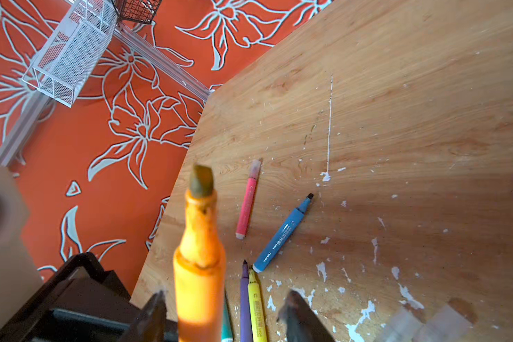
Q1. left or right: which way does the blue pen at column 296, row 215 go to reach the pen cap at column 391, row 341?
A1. right

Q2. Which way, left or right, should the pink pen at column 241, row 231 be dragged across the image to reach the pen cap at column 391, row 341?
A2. right

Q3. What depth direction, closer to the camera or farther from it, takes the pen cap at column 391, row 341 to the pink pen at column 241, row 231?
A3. farther

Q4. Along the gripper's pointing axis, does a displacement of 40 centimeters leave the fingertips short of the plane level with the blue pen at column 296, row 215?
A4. nope

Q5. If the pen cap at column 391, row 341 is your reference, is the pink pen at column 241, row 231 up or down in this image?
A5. up

